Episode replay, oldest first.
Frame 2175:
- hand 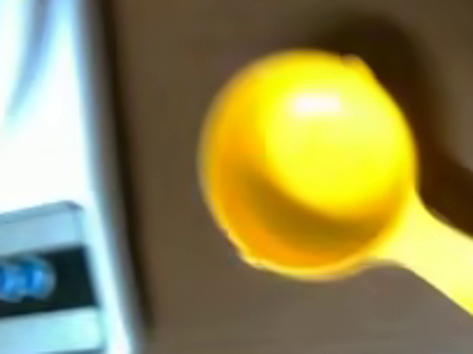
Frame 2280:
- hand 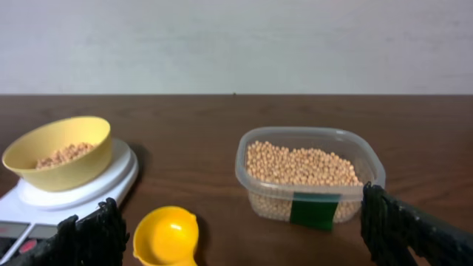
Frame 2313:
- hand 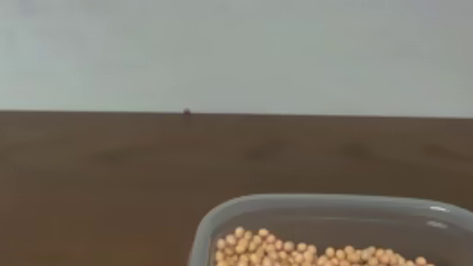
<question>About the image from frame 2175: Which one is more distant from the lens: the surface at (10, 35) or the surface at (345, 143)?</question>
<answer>The surface at (10, 35).</answer>
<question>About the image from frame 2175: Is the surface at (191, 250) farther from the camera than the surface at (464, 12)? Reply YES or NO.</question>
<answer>YES.</answer>
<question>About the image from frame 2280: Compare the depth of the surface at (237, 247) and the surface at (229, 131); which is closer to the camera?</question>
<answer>The surface at (237, 247).</answer>
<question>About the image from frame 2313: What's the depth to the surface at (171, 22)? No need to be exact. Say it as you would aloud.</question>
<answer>Fifty-eight centimetres.</answer>
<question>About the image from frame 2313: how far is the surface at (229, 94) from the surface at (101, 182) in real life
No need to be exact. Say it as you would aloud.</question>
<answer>Eighteen centimetres.</answer>
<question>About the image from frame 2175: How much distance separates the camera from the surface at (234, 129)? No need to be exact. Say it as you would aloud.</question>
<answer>Twenty-three centimetres.</answer>
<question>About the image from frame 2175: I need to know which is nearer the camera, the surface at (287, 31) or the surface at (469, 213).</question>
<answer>The surface at (469, 213).</answer>
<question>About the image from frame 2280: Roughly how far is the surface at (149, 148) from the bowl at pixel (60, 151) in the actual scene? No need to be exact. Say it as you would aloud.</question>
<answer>Thirteen centimetres.</answer>
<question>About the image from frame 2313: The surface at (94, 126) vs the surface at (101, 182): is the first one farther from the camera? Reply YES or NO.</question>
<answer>YES.</answer>
